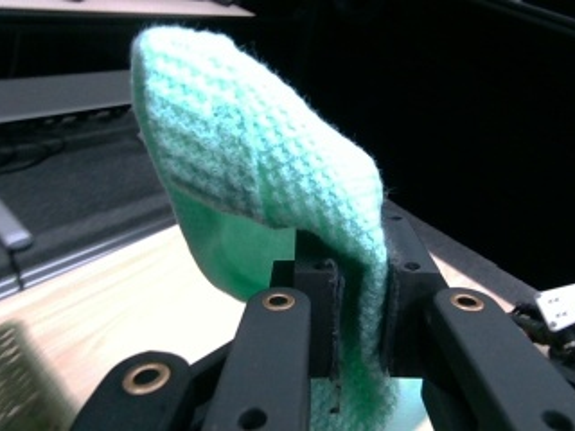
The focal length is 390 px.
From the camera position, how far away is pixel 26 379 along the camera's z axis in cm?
33.7

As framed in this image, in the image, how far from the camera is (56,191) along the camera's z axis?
64.24 inches

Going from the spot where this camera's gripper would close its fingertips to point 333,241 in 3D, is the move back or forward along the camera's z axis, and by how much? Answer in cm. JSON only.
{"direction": "back", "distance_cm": 2.9}

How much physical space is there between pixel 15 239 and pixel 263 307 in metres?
1.554

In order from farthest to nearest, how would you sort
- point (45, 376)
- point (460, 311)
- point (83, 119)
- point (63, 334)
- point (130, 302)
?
point (83, 119), point (130, 302), point (63, 334), point (45, 376), point (460, 311)

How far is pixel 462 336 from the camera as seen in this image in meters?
0.061

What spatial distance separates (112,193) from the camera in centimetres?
168.5

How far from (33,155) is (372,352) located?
2.059 m

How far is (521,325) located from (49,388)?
0.513 m

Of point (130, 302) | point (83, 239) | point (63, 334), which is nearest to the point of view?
point (63, 334)

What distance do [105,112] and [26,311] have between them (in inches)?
78.56

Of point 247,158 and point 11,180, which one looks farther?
point 11,180

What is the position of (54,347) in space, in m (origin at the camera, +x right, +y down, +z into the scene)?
(-0.238, 0.136, 0.416)

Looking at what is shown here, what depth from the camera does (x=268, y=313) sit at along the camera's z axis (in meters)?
0.068

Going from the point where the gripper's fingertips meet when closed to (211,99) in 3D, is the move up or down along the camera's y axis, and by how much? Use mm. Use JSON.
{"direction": "up", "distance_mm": 32}

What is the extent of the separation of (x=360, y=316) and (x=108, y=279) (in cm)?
47.6

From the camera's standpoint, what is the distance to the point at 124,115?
2.221m

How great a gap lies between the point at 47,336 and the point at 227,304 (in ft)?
0.626

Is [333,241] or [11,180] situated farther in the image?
[11,180]

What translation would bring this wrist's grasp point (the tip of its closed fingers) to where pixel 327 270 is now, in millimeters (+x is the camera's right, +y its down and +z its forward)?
(-9, 4, -31)

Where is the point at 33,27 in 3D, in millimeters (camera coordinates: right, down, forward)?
(-650, -483, 1044)

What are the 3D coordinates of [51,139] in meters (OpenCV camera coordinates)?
(-1.103, -0.359, 1.902)

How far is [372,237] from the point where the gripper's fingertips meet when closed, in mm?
30

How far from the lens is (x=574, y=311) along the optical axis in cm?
41.9

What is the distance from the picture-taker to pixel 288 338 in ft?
0.202

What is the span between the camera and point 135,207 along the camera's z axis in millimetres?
1649

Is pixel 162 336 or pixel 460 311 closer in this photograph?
pixel 460 311
